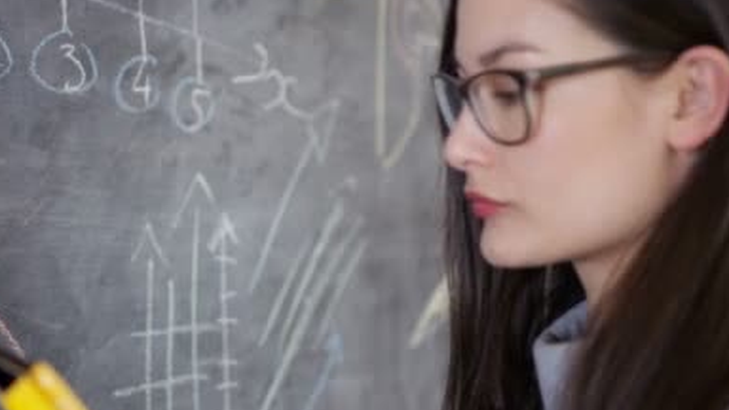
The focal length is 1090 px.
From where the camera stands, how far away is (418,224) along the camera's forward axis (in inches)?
59.3

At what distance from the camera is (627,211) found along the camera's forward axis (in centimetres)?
79

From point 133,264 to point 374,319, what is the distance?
425 millimetres

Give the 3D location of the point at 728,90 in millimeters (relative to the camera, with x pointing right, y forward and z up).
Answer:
(243, 754, 77)

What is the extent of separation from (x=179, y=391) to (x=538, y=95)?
1.86 feet

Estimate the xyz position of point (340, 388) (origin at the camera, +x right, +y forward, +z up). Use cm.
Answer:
(-3, 138, -23)

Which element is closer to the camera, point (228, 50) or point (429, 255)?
point (228, 50)

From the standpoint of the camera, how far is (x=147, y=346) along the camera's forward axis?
3.67 ft

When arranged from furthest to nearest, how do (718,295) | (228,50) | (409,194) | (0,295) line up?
(409,194)
(228,50)
(0,295)
(718,295)

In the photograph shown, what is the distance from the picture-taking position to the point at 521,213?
814 millimetres

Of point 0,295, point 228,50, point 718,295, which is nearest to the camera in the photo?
point 718,295

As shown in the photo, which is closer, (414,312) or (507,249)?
(507,249)

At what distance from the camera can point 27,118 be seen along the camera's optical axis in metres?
0.99

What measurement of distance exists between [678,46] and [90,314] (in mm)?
607

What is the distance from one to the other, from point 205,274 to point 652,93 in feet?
1.89

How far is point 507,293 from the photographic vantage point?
102cm

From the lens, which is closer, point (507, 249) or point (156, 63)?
point (507, 249)

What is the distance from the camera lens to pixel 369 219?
1.42 meters

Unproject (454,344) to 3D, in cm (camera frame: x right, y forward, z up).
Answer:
(8, 104, -13)

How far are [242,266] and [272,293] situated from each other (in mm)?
62

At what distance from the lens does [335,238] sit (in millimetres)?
1365

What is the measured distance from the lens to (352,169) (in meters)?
1.39

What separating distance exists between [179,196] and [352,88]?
33 centimetres
